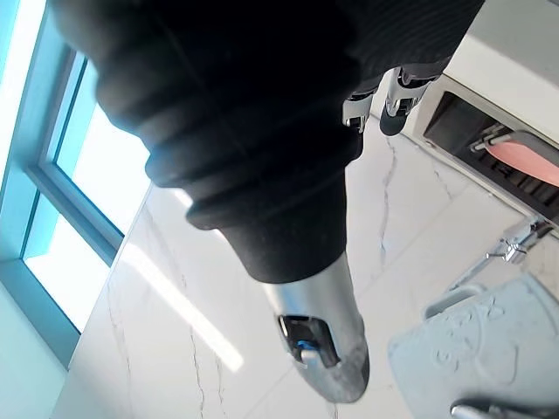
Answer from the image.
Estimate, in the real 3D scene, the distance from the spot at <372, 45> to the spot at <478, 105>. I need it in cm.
Close to 27.3 centimeters.
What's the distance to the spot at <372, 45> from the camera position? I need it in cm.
7.1 centimeters from the camera.
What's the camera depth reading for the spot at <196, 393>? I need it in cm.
About 80.6 centimeters.
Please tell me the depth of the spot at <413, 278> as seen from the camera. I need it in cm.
The camera is 67.5 centimeters from the spot at <413, 278>.
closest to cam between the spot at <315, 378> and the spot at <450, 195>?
The closer one is the spot at <315, 378>.
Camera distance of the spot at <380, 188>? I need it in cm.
Roughly 70.3 centimeters from the viewpoint.
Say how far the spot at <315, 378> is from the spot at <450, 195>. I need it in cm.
roughly 70.0 centimeters
